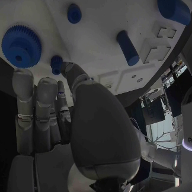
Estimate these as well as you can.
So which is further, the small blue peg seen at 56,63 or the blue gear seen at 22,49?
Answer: small blue peg
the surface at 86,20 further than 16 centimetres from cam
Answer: Nope.
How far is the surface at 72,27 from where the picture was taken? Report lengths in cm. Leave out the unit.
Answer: 7.6
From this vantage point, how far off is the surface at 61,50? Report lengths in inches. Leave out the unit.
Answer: 4.3
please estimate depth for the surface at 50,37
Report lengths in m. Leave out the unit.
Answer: 0.086
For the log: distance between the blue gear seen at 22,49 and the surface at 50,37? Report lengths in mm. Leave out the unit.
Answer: 41
